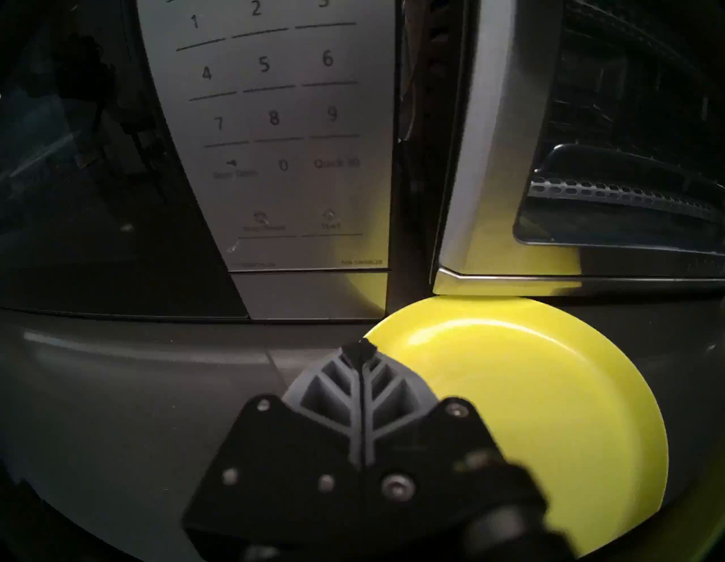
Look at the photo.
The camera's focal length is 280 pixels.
Between pixel (351,394) and pixel (351,240), what's the distance? Measure in cm. No need to be exact. 7 centimeters
Which of pixel (351,394) and pixel (503,276) is at the greater distance from the camera? pixel (503,276)
Need depth of pixel (450,211) from the camera. Measure in cm. No need to be exact. 13 centimeters
How far away from the viewer does pixel (382,522) sit? Measure in cm. No need to be exact. 4 centimeters
What is the Euclidean distance between pixel (382,522) and pixel (244,396)? Measure in cm. No need to be exact. 13 centimeters
